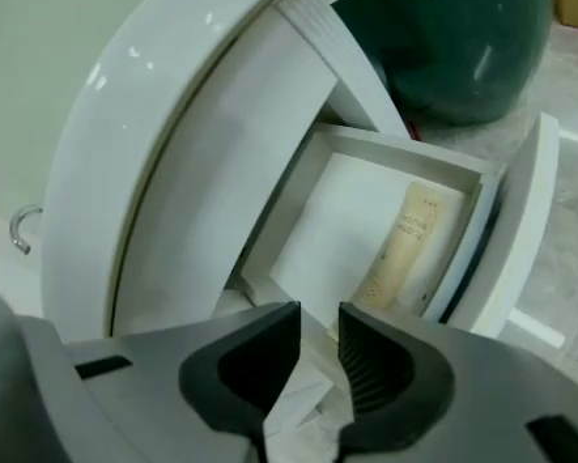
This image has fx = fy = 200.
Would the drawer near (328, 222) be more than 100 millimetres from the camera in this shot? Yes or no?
Yes.
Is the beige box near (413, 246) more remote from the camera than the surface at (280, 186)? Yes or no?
No.
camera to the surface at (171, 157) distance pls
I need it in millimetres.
117
